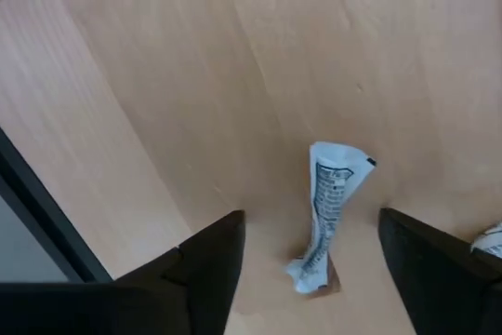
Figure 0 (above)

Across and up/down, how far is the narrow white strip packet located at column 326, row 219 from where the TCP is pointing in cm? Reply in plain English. Roughly 0.5cm right and 0.3cm up.
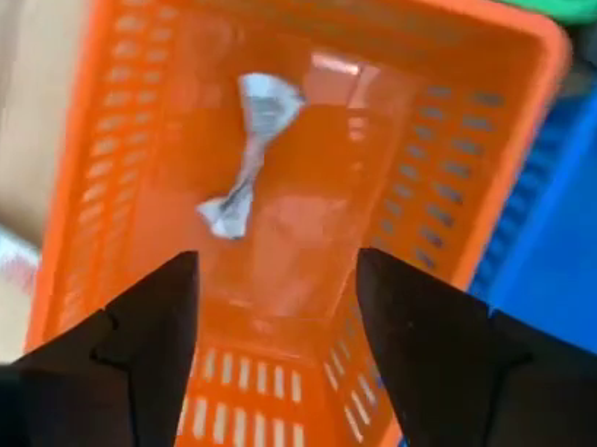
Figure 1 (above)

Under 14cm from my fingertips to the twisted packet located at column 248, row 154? yes
